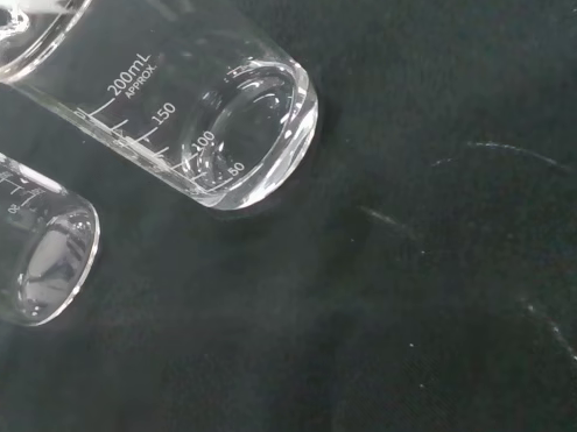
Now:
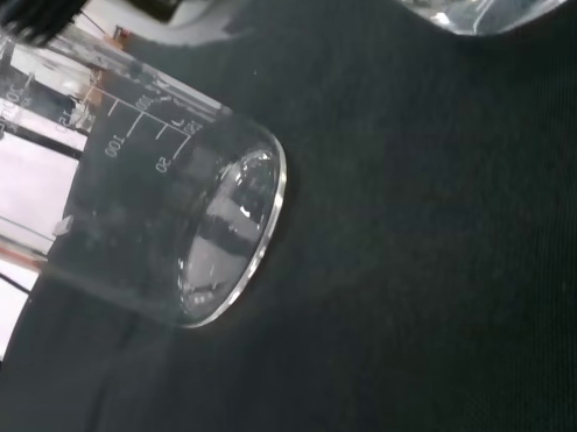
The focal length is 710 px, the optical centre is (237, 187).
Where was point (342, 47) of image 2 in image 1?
hidden
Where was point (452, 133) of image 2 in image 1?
[186, 256]
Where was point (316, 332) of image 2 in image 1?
[104, 349]
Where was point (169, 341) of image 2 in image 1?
[9, 330]
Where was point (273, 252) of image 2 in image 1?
[85, 290]
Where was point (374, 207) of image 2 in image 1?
[144, 284]
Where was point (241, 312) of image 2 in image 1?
[61, 324]
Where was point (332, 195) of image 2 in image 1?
[124, 265]
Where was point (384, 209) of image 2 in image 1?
[148, 287]
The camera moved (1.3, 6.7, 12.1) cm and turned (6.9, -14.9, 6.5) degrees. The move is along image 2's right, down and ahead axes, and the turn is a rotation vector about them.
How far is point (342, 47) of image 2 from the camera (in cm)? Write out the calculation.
Match in image 1: hidden, so can't triangulate
Depth by eye ≈ 20.3 cm
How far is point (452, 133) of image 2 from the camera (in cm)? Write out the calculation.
Match in image 1: (186, 256)
Lens distortion: small
Corrected for the turn = (186, 256) rotated by (-6.9, 14.9, -6.5) degrees = (387, 341)
Disparity in y = 341 − 133 = 208 px
Pixels from centre = 341 − 187 = 154 px
Depth = (focal length × move down − pixels from centre × move ahead) / disparity = (710 × 6.7 − 154 × 12.1) / 208 = (4757 − 1863.4) / 208 = 2893.6 / 208 = 13.9 cm
